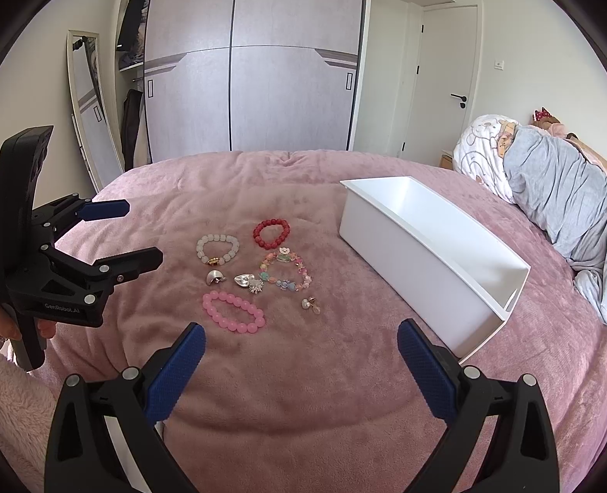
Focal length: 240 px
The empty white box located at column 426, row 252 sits 246 millimetres from the camera.
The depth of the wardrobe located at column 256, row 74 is 1304 millimetres.
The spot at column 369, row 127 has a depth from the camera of 2289 millimetres.
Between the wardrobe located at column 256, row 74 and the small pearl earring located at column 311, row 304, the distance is 1655 millimetres.
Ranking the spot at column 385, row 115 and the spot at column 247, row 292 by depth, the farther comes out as the spot at column 385, row 115.
